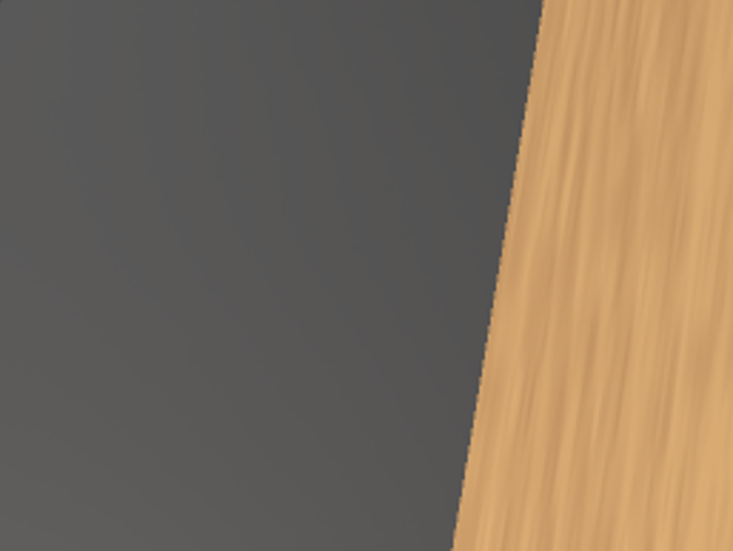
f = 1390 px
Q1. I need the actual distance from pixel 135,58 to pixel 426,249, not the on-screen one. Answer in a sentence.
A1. Pixel 426,249 lies at a distance from pixel 135,58 of about 55mm.

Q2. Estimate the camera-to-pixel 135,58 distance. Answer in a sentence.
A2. The camera is separated from pixel 135,58 by 217mm.

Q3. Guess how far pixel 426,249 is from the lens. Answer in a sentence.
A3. In camera coordinates, pixel 426,249 has a depth of 208mm.

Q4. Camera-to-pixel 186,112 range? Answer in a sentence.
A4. From the lens, pixel 186,112 is about 215mm away.

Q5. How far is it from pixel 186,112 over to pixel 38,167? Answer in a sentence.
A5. Between pixel 186,112 and pixel 38,167, the distance is 24mm.

